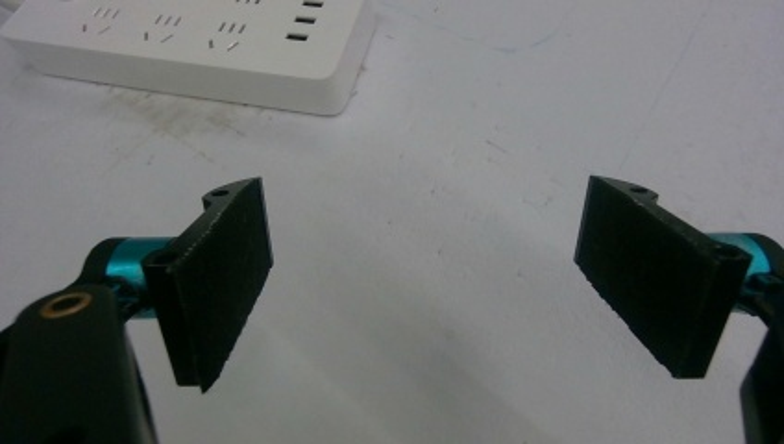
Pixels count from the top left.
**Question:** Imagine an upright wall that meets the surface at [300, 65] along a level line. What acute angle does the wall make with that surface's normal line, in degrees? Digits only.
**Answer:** 1

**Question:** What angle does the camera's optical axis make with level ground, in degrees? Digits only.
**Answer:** 64

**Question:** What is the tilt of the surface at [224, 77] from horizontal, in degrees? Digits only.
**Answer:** 88

